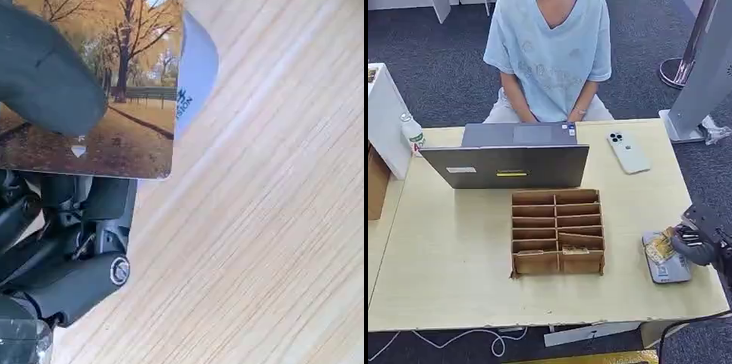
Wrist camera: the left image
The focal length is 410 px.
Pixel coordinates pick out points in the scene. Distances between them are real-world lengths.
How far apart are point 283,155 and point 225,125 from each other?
34 millimetres

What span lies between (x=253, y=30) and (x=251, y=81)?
0.02 m

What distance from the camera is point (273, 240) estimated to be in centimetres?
21.3

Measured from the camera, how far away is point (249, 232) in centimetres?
20.7

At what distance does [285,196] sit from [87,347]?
11.7cm

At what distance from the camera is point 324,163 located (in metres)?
0.22

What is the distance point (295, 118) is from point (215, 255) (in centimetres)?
7.3

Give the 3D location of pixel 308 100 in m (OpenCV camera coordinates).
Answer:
(0.057, -0.038, 0.206)

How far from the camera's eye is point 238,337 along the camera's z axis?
8.50 inches

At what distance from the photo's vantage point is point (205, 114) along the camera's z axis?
0.18m

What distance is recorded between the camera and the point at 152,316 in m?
0.19

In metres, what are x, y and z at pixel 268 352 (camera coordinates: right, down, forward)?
(0.043, 0.088, 0.225)

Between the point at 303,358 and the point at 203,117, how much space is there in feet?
0.47

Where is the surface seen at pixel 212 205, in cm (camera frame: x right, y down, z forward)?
(1.3, 1.1, 19.6)

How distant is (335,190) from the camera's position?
222mm

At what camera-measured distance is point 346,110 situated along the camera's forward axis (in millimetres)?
215

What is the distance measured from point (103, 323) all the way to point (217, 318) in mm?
58

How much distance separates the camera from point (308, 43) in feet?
0.66
